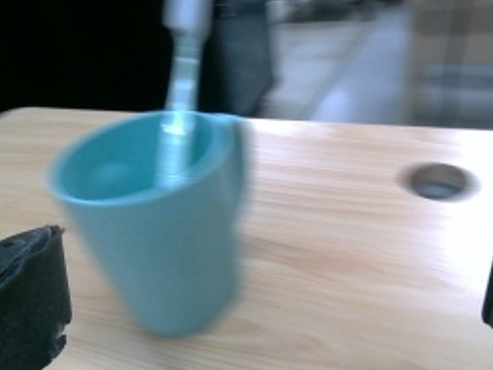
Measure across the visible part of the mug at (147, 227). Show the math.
True size ≈ 12.1 cm
Endpoints: (147, 113), (147, 330)
Apparent size = 330 - 113 = 217 px
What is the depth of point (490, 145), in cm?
33.9
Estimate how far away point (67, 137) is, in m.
0.48
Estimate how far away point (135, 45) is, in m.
1.32
